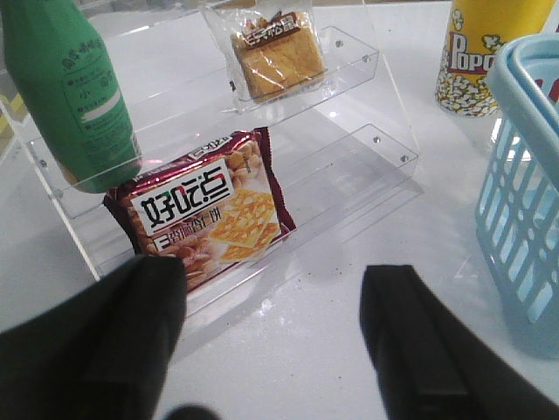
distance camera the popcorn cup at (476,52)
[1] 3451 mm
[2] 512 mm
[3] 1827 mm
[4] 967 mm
2
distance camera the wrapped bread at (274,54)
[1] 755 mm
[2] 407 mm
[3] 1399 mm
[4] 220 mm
2
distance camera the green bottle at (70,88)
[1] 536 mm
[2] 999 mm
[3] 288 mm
3
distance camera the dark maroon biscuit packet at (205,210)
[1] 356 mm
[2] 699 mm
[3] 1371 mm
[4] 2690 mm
1
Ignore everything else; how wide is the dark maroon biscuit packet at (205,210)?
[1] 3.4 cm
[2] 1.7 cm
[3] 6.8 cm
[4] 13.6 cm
4
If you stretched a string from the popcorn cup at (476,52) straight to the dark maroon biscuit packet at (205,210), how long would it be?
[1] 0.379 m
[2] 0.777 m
1
